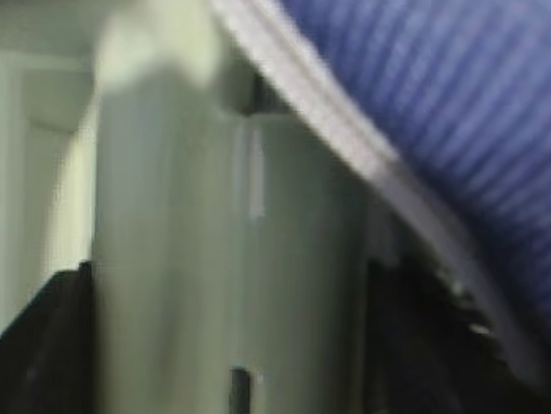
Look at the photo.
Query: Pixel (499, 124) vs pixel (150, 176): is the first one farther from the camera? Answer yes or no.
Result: no
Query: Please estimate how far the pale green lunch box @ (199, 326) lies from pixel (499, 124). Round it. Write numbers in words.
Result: four centimetres
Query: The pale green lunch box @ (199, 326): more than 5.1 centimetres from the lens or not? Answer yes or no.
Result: yes
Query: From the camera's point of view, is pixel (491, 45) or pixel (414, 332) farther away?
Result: pixel (414, 332)
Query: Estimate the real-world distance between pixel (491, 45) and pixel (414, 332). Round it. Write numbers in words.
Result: four centimetres
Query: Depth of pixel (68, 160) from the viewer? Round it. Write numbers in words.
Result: twelve centimetres
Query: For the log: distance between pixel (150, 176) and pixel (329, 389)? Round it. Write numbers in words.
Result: three centimetres
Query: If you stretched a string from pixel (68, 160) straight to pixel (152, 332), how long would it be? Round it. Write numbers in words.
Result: three centimetres
